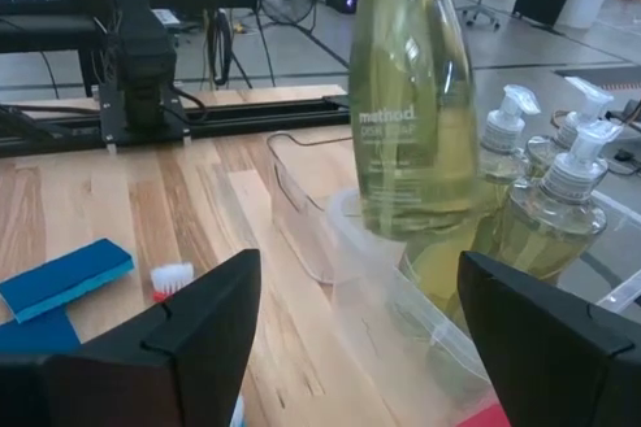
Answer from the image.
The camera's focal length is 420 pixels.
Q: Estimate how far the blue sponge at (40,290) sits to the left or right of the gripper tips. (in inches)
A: left by 10.5 inches
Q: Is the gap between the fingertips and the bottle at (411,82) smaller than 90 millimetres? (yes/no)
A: no
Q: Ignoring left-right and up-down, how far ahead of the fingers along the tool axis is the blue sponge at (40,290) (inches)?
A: 9.2 inches
